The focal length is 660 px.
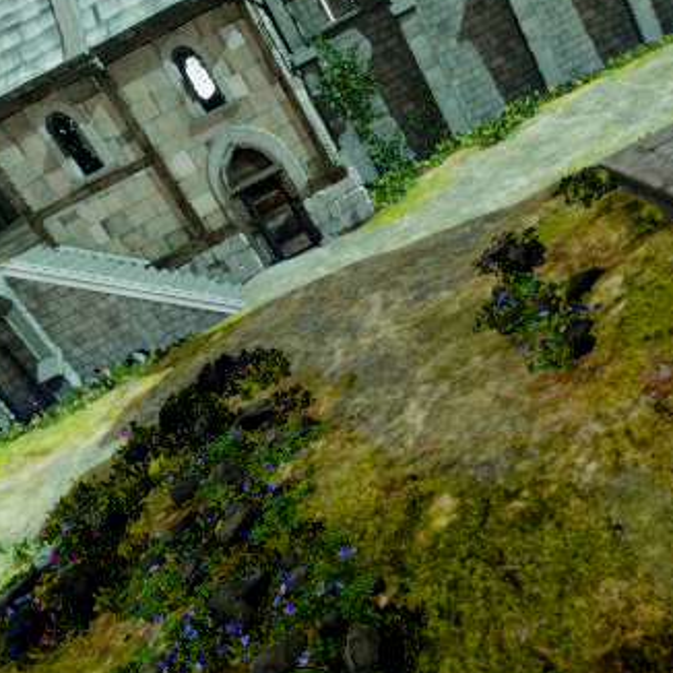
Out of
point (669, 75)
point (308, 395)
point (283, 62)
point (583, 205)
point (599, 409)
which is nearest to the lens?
point (599, 409)

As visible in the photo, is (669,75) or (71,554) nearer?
(71,554)

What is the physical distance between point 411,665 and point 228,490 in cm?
462

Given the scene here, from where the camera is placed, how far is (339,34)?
72.2ft

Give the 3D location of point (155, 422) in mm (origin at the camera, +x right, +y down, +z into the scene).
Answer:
(-3412, 1585, 14053)

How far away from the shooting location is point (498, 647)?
519 cm

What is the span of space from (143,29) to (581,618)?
17939mm

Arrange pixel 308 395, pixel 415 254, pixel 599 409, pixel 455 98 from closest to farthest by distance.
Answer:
pixel 599 409 → pixel 308 395 → pixel 415 254 → pixel 455 98

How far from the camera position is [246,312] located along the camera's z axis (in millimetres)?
17912

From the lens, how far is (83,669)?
319 inches

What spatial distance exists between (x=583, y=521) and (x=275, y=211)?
17.7m

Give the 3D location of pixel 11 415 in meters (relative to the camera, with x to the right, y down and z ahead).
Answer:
(-8.66, 2.00, 20.14)

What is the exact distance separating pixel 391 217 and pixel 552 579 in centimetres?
1453

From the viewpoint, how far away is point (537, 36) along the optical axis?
20877 mm

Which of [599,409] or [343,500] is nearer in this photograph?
[599,409]

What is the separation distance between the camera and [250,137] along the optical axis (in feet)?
62.5

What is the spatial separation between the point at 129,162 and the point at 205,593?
14.8 m

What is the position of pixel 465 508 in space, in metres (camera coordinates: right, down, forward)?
(1.34, 1.69, 6.70)

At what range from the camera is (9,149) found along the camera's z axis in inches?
772

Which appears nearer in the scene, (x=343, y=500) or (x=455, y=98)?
(x=343, y=500)

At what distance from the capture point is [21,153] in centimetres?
1963

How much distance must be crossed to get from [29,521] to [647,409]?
1133 centimetres

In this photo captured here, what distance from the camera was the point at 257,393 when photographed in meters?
12.5
